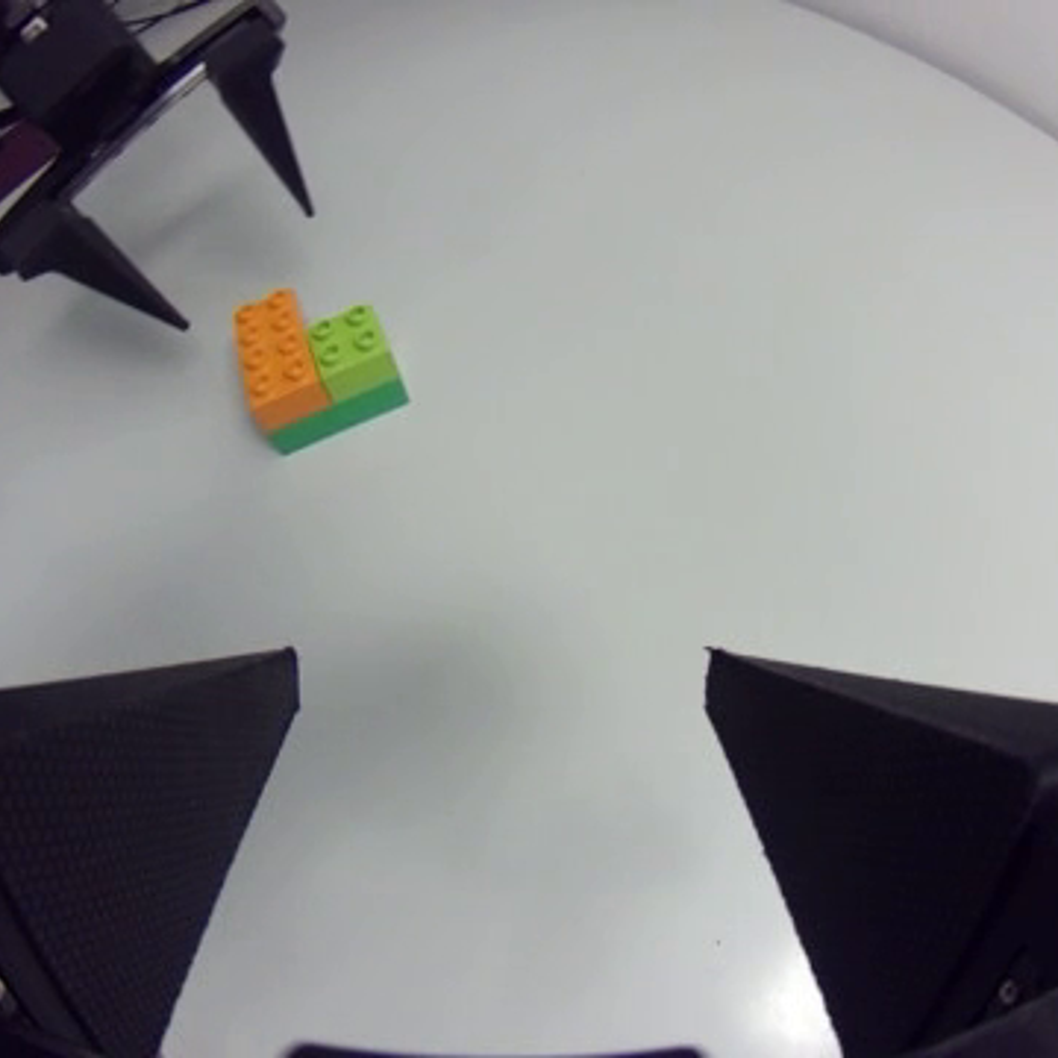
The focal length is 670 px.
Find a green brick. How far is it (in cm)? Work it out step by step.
Position in the image: (351, 351)
Edge pixels: (319, 365), (385, 340)
Size in pixels = sqrt((385 - 319)^2 + (365 - 340)^2) = 71 px
Actual size: about 2.9 cm
Depth = focal length * actual size / size in pixels = 670 * 2.9 / 71 = 27.4 cm
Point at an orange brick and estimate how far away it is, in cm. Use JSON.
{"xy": [286, 395], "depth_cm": 26.3}
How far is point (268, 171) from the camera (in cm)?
41.1
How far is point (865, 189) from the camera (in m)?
0.350
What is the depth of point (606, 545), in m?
0.259
